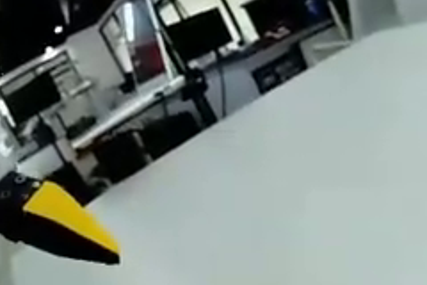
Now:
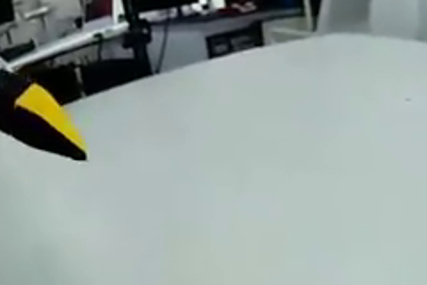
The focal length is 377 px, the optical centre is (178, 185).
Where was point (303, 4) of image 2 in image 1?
[331, 14]
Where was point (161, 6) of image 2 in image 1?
[199, 53]
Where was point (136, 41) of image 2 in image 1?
[193, 92]
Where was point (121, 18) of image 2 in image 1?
[174, 72]
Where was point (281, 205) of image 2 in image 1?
[389, 209]
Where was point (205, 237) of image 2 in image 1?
[330, 256]
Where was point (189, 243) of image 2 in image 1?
[317, 265]
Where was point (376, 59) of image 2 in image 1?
[420, 47]
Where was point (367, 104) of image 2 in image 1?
out of view
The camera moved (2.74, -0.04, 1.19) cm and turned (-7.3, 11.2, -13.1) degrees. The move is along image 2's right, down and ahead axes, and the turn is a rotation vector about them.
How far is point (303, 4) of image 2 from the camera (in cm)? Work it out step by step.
In image 1: (331, 14)
Lens distortion: too large to triangulate
Depth ≈ 209.3 cm
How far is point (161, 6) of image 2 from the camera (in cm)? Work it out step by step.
In image 1: (199, 53)
Lens distortion: too large to triangulate
Depth ≈ 233.1 cm
